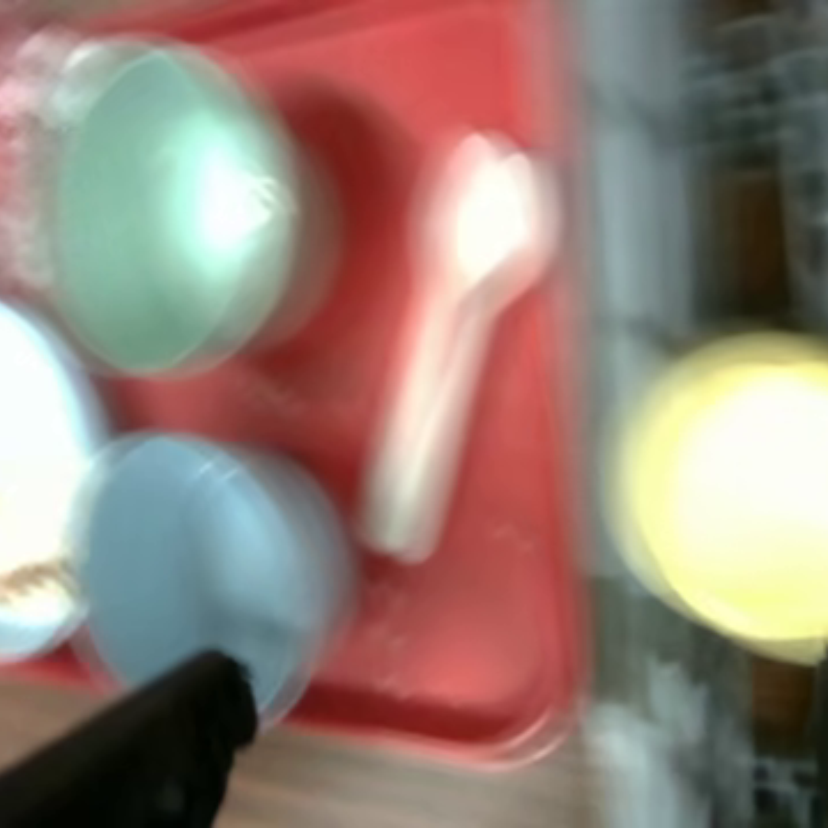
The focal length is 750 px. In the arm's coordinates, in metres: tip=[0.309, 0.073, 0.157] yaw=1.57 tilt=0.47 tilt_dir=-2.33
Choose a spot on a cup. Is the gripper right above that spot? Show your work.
Cup: pixel (806, 497)
Going straight down, the gripper lands at: (637, 543)
Error right in the picture ≈ 0.033 m
Error up in the picture ≈ 0.015 m
Picture right, in the arm's axes = (cos(yaw), sin(yaw)) = (cos(1.57), sin(1.57)) = (0.001, 1.000)
Picture up, in the arm's axes = (-sin(yaw), cos(yaw)) = (-1.000, 0.001)
Move = error right × picture right + error up × picture up = 0.033 × (0.001, 1.000) + 0.015 × (-1.000, 0.001) = (-0.015, 0.033) m
New position = tip + move = (0.309, 0.073) + (-0.015, 0.033) = (0.294, 0.106) m
Length of the move = √((-0.015)² + 0.033²) = 0.036 m
Lined up (within 0.02 m)? 0.036 ≥ 0.02, so no
